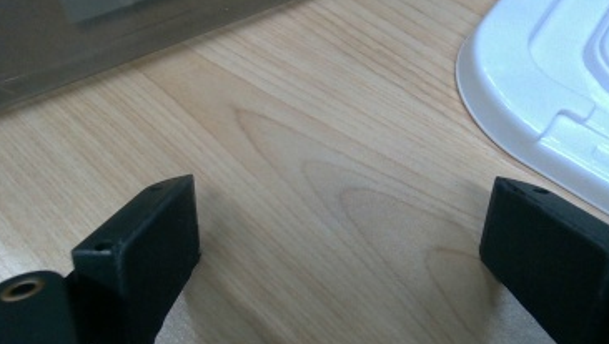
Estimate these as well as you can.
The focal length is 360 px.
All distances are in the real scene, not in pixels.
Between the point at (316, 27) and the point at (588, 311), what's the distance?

About 12.5 centimetres

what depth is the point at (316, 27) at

About 14.5 centimetres

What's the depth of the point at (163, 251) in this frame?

About 7.2 centimetres

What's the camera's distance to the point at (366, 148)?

About 11.7 centimetres

